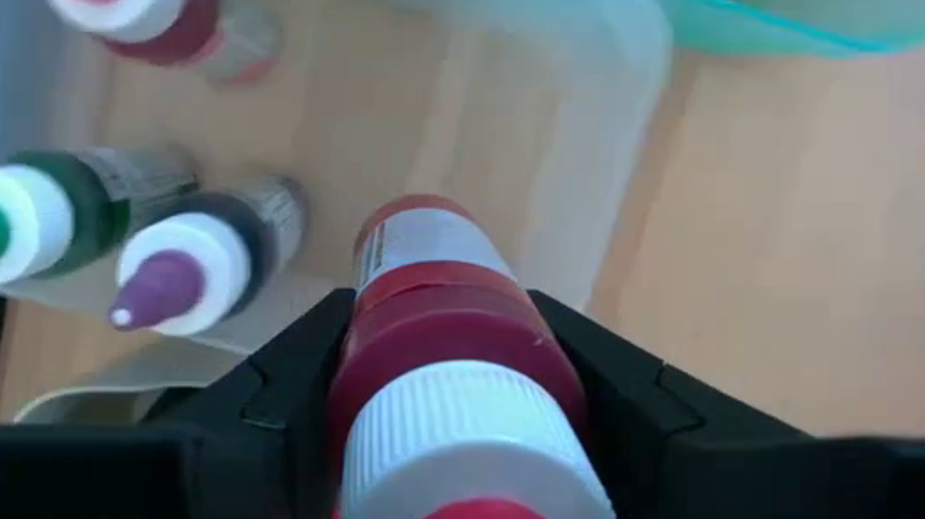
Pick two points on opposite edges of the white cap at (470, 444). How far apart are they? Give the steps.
Actual size ≈ 2.6 cm
Endpoints: (348, 444), (580, 444)
Size in pixels = 580 − 348 = 232 px
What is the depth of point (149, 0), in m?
0.124
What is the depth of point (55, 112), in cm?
22.1
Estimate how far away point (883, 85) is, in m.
0.211
